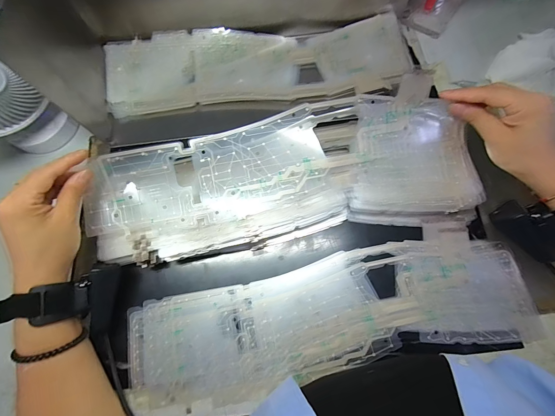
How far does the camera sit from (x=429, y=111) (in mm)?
315

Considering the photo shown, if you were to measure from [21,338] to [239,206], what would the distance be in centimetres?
23.8

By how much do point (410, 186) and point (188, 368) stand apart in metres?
0.335

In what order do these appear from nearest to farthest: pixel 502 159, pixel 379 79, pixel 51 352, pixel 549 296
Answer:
1. pixel 51 352
2. pixel 502 159
3. pixel 549 296
4. pixel 379 79

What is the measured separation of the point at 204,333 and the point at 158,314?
62 millimetres

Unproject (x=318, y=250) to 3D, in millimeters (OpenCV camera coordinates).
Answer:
(52, 54, 347)

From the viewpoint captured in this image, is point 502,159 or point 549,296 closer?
point 502,159

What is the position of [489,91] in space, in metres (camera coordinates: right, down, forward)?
(0.211, -0.116, 0.273)

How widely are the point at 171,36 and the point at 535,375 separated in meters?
0.594

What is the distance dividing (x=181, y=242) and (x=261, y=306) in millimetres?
122

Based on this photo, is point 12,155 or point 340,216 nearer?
point 340,216

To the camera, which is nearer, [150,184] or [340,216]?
[150,184]

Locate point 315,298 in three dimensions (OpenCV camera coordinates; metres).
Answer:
(0.045, 0.108, 0.329)

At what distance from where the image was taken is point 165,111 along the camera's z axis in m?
0.420

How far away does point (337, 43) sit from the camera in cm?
42.9

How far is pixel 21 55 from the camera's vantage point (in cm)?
27.9

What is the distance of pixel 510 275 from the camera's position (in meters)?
0.324

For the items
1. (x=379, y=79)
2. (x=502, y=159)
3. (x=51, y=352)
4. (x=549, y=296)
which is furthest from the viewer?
(x=379, y=79)

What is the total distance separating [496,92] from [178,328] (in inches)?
16.69

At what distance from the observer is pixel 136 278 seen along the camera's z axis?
0.340m

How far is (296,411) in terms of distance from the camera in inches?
9.10

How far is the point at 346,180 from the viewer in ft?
1.105

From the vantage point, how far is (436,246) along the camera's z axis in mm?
337
